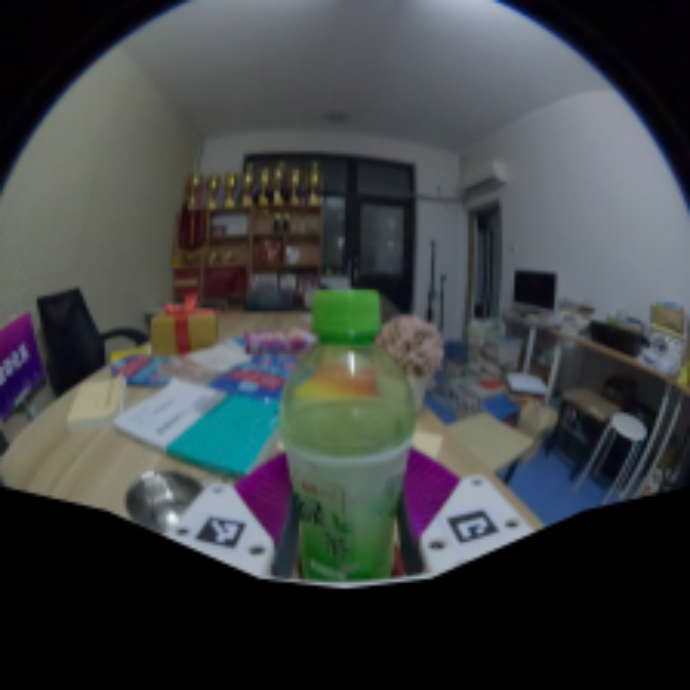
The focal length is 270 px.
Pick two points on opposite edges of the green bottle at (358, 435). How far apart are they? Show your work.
Physical span ≈ 4.6 cm
Edge pixels: (281, 435), (411, 435)
Span in pixels = 411 - 281 = 130 px
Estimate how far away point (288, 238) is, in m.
2.903
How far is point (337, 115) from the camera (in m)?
2.278
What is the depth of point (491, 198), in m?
2.612
